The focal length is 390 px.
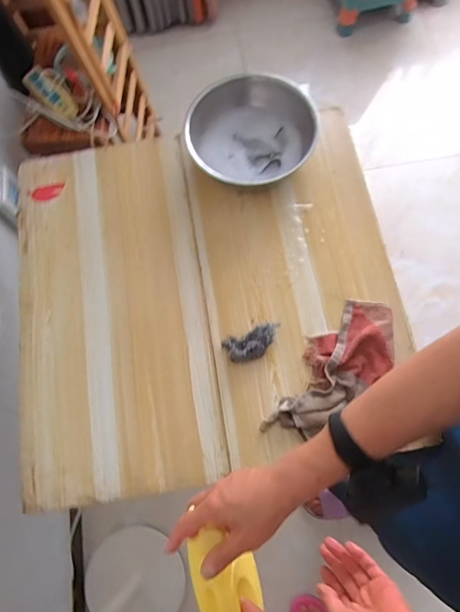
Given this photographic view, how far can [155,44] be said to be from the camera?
5.771 ft

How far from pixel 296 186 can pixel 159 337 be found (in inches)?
17.84

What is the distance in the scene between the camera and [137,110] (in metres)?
1.41

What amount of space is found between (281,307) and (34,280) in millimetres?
542

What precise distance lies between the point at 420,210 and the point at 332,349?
0.92 m

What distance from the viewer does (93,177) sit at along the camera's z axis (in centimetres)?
91.2

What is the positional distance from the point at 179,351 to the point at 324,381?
0.29 metres

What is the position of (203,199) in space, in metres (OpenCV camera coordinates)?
(-0.060, -0.236, 0.892)

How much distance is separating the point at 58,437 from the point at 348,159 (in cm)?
86.4

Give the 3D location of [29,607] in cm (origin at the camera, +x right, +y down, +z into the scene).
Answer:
(-54.8, 82.5, 101.6)

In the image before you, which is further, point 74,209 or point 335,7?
point 335,7

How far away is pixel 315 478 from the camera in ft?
1.12

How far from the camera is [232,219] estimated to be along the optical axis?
0.88 m

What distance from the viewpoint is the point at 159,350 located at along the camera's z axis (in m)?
0.79

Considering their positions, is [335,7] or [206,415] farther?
[335,7]

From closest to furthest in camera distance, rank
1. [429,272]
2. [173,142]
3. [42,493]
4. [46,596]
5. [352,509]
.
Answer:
[352,509] → [42,493] → [173,142] → [46,596] → [429,272]

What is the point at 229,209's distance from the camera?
889mm

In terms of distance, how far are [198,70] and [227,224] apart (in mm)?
1259

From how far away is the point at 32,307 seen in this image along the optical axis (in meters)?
0.84

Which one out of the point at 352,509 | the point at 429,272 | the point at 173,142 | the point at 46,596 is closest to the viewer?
the point at 352,509

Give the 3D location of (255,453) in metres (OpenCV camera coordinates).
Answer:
(0.048, 0.277, 0.717)

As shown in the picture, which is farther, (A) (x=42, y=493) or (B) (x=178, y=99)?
(B) (x=178, y=99)

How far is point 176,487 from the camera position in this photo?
2.319 feet
